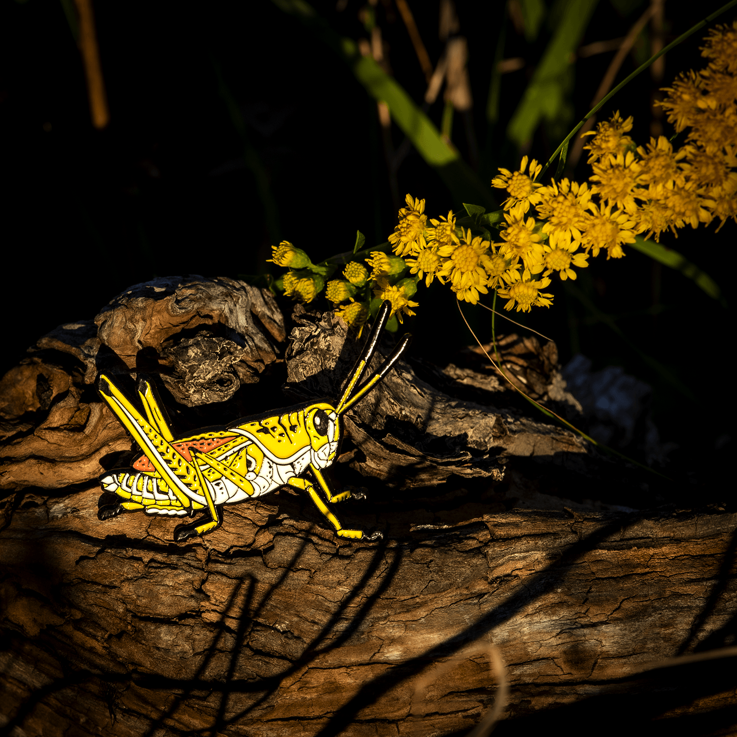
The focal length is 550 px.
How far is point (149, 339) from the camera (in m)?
0.094
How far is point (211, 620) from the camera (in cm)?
8.3
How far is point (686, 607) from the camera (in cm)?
8.7
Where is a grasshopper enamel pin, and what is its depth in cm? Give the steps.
Position in the image: (235, 452)
Edge pixels: (102, 487), (407, 344)
Size in the image = sqrt((407 - 102)^2 + (487 - 344)^2) = 337 px
Actual size ≈ 5.1 cm
Depth = focal length * actual size / size in the image = 550 * 5.1 / 337 = 8.3 cm
